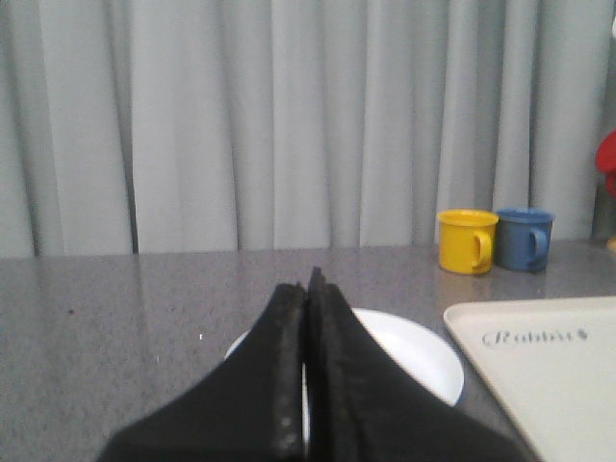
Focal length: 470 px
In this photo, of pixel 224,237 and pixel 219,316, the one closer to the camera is pixel 219,316.
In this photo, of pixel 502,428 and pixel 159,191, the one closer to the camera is pixel 502,428.
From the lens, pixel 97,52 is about six hundred sixty-three millimetres away.
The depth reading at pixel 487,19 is six hundred ninety-three millimetres.
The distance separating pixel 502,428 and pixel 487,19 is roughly five hundred seventy-eight millimetres.
